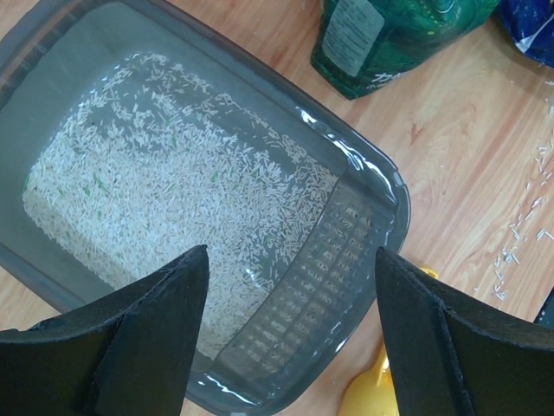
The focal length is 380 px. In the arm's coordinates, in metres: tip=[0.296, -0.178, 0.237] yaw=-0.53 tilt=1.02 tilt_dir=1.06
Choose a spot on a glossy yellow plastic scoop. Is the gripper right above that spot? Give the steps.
Glossy yellow plastic scoop: pixel (370, 400)
Going straight down, the gripper lands at: (295, 257)
Gap right in the image ≈ 0.068 m
Gap up in the image ≈ -0.127 m
Image right, in the arm's axes = (cos(yaw), sin(yaw)) = (cos(-0.53), sin(-0.53)) = (0.863, -0.506)
Image up, in the arm's axes = (-sin(yaw), cos(yaw)) = (0.506, 0.863)
Move = gap right * image right + gap up * image up = 0.068 * (0.863, -0.506) + (-0.127) * (0.506, 0.863) = (-0.006, -0.144) m
Target = tip + move = (0.296, -0.178) + (-0.006, -0.144) = (0.290, -0.322) m
Distance to move = sqrt((-0.006)^2 + (-0.144)^2) = 0.144 m
Lined up (within 0.02 m)? 0.144 >= 0.02, so no
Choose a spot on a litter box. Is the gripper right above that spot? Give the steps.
Litter box: pixel (105, 71)
Going straight down, the gripper lands at: (295, 257)
Gap right in the image ≈ -0.198 m
Gap up in the image ≈ 0.185 m
Image right, in the arm's axes = (cos(yaw), sin(yaw)) = (cos(-0.53), sin(-0.53)) = (0.863, -0.506)
Image up, in the arm's axes = (-sin(yaw), cos(yaw)) = (0.506, 0.863)
Move = gap right * image right + gap up * image up = -0.198 * (0.863, -0.506) + 0.185 * (0.506, 0.863) = (-0.077, 0.260) m
Target = tip + move = (0.296, -0.178) + (-0.077, 0.260) = (0.219, 0.082) m
Distance to move = sqrt((-0.077)^2 + 0.260^2) = 0.271 m
Lined up (within 0.02 m)? 0.271 >= 0.02, so no
